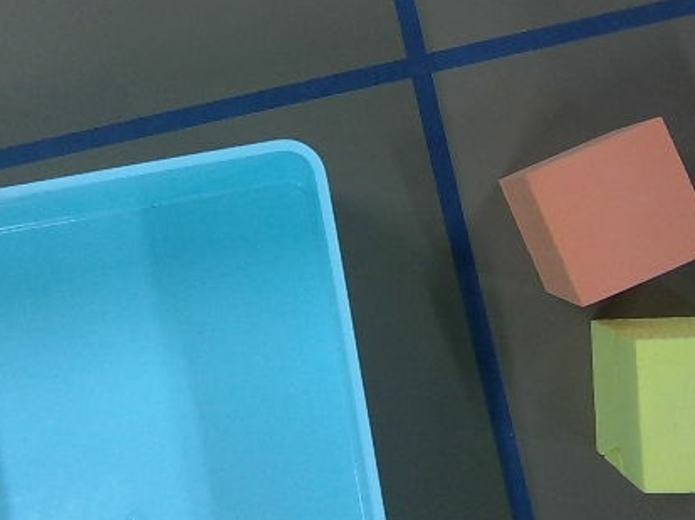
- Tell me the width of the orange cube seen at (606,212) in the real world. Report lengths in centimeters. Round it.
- 8 centimeters.
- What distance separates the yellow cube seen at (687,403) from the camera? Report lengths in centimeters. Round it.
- 33 centimeters.
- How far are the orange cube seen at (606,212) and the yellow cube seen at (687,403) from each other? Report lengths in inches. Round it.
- 3 inches.
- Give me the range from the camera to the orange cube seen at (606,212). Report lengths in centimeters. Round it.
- 33 centimeters.
